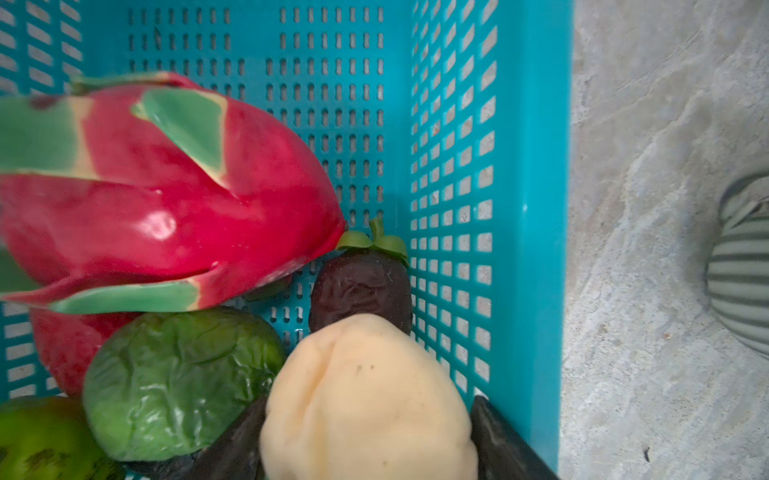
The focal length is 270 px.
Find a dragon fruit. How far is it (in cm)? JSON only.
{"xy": [169, 201], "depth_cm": 8.7}
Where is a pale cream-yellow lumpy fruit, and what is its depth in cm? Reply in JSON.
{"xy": [367, 414], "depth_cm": 6.9}
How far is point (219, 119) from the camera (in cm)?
8.7
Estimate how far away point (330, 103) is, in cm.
17.6
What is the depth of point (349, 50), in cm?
17.4
